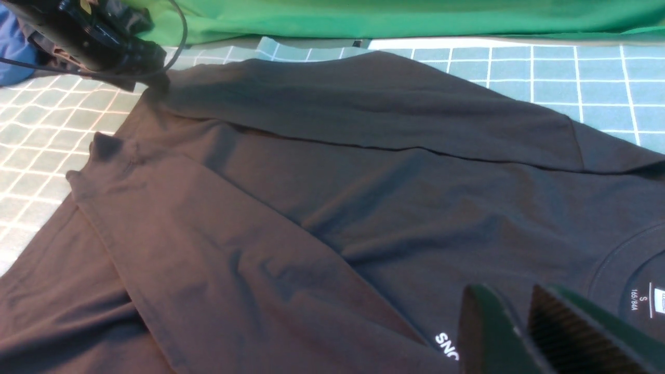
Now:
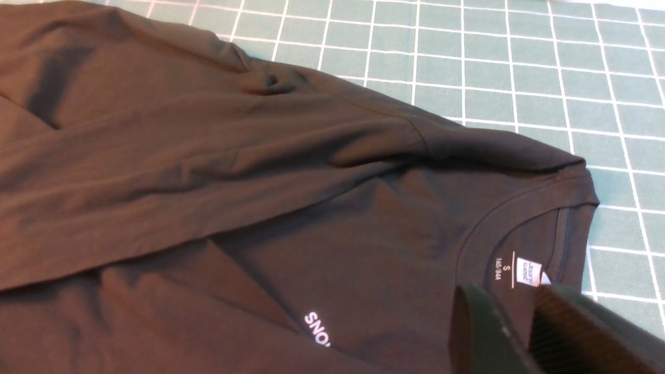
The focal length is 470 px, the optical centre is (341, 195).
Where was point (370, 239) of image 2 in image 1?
[497, 267]
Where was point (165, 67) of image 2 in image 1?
[312, 126]
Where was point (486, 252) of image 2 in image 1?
[619, 282]
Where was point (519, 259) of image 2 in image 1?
[657, 290]
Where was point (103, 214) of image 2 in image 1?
[262, 243]
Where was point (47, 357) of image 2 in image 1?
[216, 358]
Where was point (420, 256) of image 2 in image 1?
[549, 285]
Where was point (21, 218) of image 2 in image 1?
[200, 245]
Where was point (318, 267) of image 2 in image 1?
[447, 291]
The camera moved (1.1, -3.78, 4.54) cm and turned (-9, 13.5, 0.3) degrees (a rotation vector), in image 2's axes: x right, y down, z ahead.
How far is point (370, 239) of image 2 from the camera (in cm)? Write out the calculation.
Same point in image 1: (497, 267)
Lens distortion: small
Without the rotation = (497, 267) rotated by (9, -13.5, -0.3) degrees = (380, 190)
Disparity in y = 190 - 239 = -49 px
Pixels from centre = 190 - 195 = -5 px
Depth = (focal length · move down - pixels from centre · move ahead) / disparity = (470 · (-3.78) - (-5) · 4.54) / (-49) = (-1776.6 - (-22.7)) / (-49) = -1753.9 / (-49) = 35.8 cm
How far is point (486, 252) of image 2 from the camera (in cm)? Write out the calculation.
Same point in image 1: (619, 282)
Lens distortion: small
Without the rotation = (619, 282) rotated by (9, -13.5, -0.3) degrees = (483, 201)
Disparity in y = 201 - 252 = -51 px
Pixels from centre = 201 - 195 = 6 px
Depth = (focal length · move down - pixels from centre · move ahead) / disparity = (470 · (-3.78) - 6 · 4.54) / (-51) = (-1776.6 - 27.24) / (-51) = -1803.84 / (-51) = 35.4 cm
